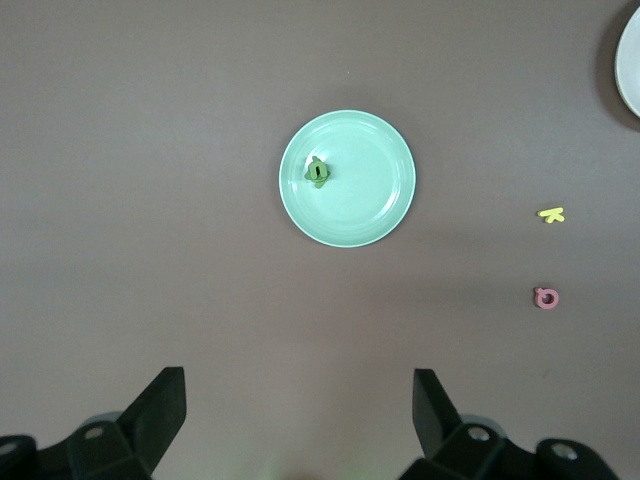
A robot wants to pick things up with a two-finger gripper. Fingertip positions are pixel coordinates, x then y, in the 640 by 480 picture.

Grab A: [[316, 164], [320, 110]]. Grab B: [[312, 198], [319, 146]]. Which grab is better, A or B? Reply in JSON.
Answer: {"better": "B", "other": "finger_hits_object"}

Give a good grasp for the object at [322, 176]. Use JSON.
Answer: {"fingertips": [[305, 172], [334, 173]]}

